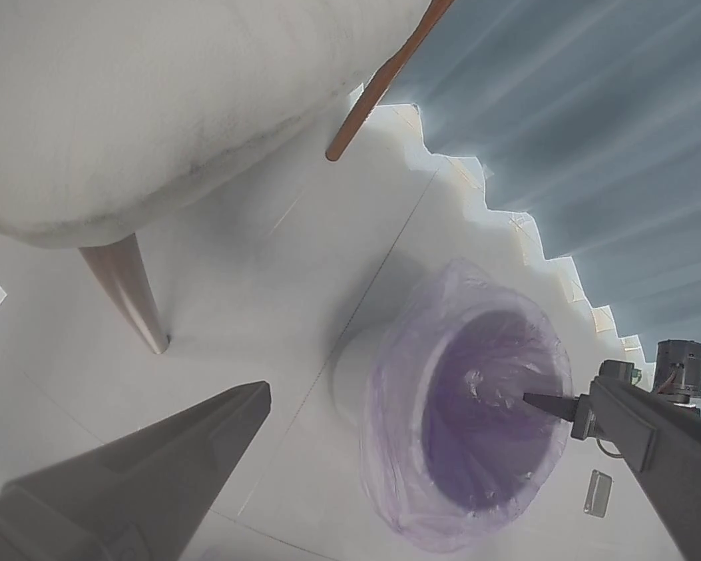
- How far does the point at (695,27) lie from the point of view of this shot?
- around 26.4 centimeters
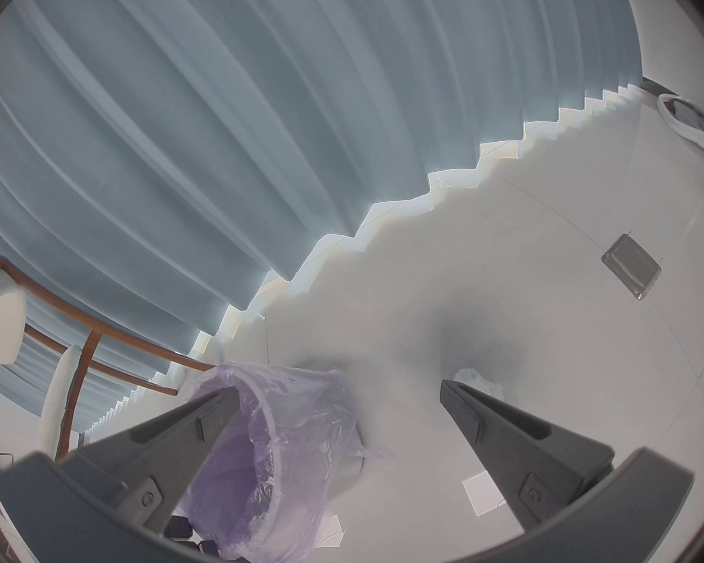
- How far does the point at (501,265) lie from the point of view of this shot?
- around 39.6 centimeters
